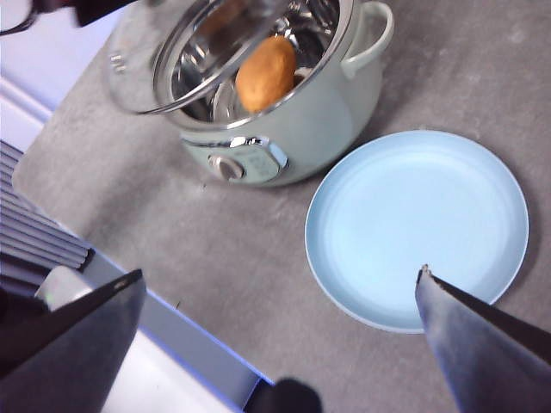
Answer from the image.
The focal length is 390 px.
Comparing how far point (87, 132) and the orange-brown potato at (265, 73) are from the camera, the nearer is the orange-brown potato at (265, 73).
A string stretched from the orange-brown potato at (265, 73) to the steamer at (327, 111) would measure 10 cm.
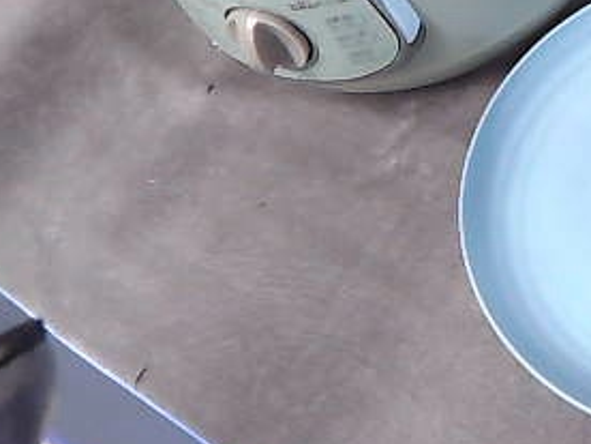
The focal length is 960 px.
Comparing how far point (538, 397) and point (5, 434) are from the camera, the nearer is point (5, 434).
A string stretched from point (534, 273) to point (129, 35) would measure 30 cm.
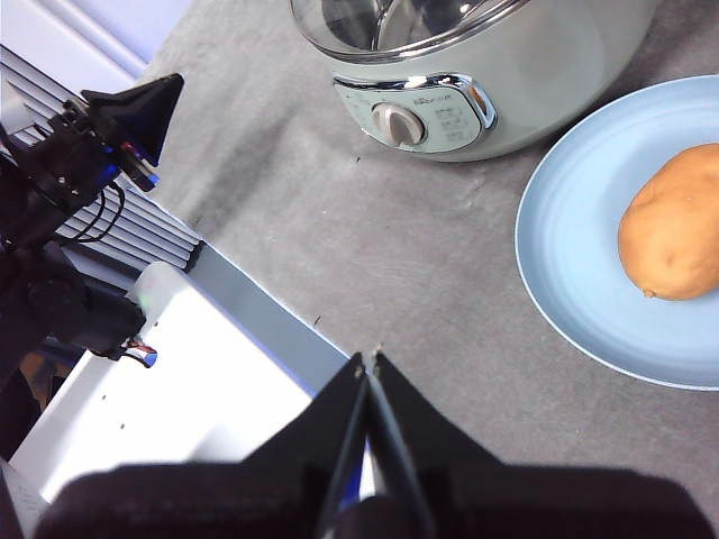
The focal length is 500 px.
Comparing how far point (333, 281) and the plate at (573, 282) are from the camera, the nearer is the plate at (573, 282).
A string stretched from point (288, 140) to the plate at (573, 282) would measure 33 cm.
